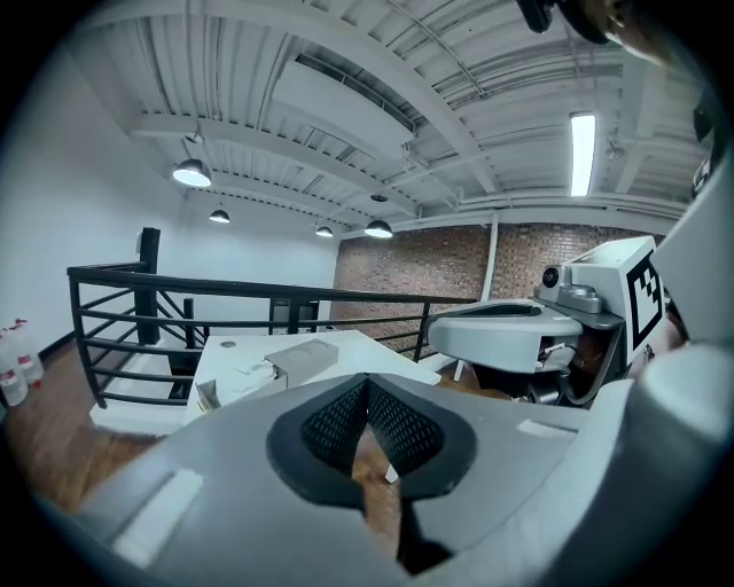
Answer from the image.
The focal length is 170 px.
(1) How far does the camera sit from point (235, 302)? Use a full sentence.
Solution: Measured from the camera, point (235, 302) is 482 centimetres away.
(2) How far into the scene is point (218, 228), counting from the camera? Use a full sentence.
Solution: In this image, the depth of point (218, 228) is roughly 440 centimetres.
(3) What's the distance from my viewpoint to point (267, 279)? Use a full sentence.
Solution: The distance between the lens and point (267, 279) is 566 centimetres.
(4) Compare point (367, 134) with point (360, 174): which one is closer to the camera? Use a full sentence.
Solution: Between point (367, 134) and point (360, 174), the one more in the foreground is point (367, 134).
